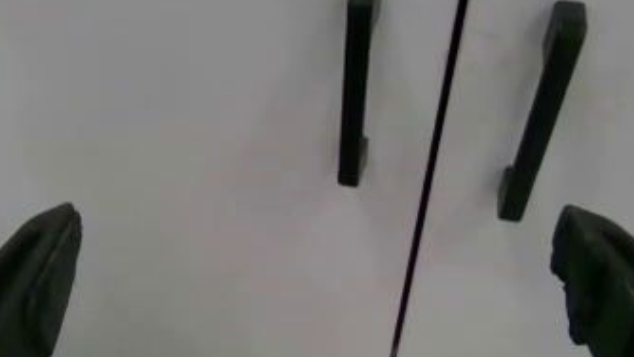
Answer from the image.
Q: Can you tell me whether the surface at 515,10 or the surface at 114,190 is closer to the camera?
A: the surface at 515,10
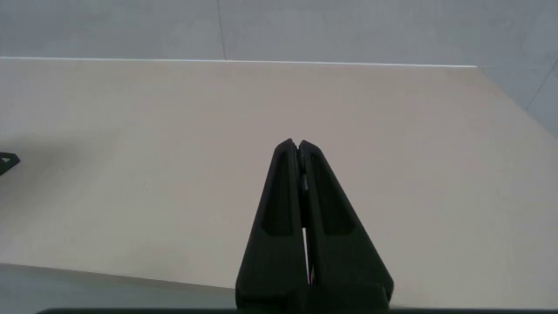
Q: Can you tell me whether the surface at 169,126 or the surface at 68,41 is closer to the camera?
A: the surface at 169,126
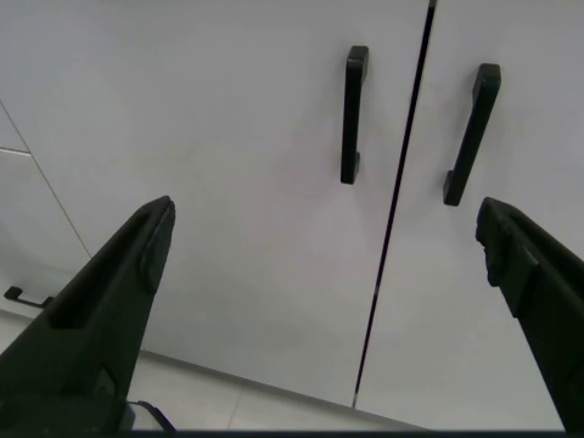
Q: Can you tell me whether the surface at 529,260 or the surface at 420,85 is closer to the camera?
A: the surface at 529,260
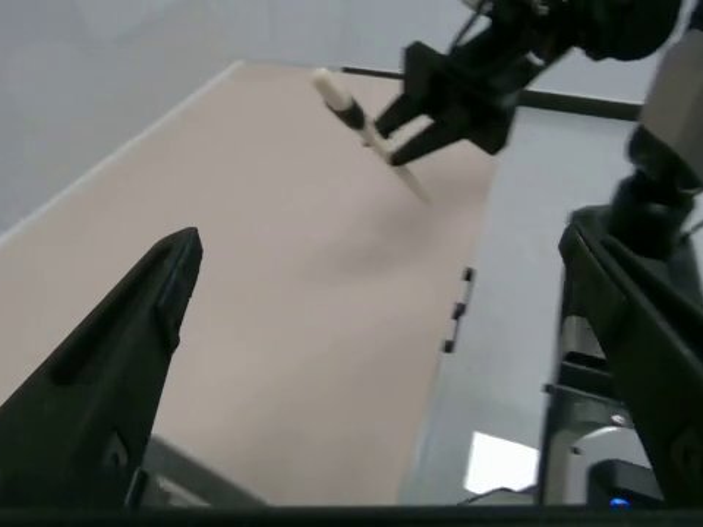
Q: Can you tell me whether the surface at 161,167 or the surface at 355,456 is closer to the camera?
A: the surface at 355,456
